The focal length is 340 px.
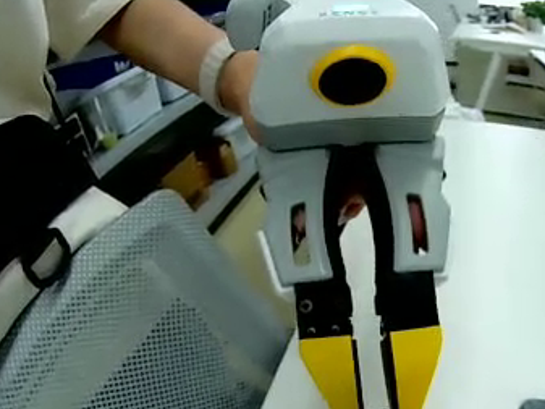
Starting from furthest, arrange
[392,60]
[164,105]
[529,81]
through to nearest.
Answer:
1. [529,81]
2. [164,105]
3. [392,60]

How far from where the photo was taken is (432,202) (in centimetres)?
13.1

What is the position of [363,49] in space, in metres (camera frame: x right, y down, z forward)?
(0.025, -0.049, 0.097)

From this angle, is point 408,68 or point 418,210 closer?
point 408,68

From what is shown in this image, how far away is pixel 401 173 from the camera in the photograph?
0.456ft

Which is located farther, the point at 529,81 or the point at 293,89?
the point at 529,81

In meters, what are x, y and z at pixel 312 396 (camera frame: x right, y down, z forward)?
(0.023, 0.138, 0.219)

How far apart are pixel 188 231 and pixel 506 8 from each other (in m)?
3.639

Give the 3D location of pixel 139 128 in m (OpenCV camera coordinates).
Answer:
(-0.537, -0.310, 1.273)

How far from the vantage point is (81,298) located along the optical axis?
0.202 metres

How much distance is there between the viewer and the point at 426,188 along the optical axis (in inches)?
5.29

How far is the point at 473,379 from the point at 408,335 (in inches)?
5.32

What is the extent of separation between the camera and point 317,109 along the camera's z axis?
0.121m

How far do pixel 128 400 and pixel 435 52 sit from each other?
26.3cm

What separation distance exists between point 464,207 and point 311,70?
31.5 cm

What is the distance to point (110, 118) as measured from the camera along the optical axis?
1217mm

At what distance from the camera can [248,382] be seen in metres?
0.257

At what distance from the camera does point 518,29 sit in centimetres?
188.5

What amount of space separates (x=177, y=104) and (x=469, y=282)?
4.438 feet

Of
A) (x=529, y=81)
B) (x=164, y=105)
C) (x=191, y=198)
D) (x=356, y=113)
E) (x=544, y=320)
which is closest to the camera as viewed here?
(x=356, y=113)

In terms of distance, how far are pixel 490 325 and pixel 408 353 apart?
0.164 m

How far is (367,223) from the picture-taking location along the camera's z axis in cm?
36.3

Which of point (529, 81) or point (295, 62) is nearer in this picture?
point (295, 62)
